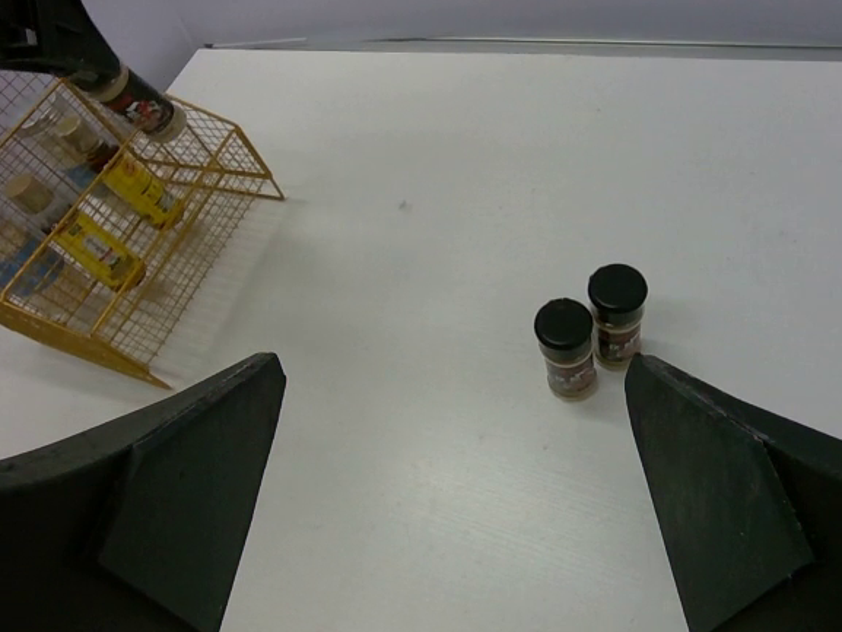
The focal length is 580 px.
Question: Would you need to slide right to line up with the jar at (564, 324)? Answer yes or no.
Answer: yes

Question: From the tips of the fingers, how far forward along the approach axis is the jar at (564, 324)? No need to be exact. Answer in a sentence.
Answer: Projected onto the approach axis, the distance from the fingertips to the jar at (564, 324) comes to 0.16m.

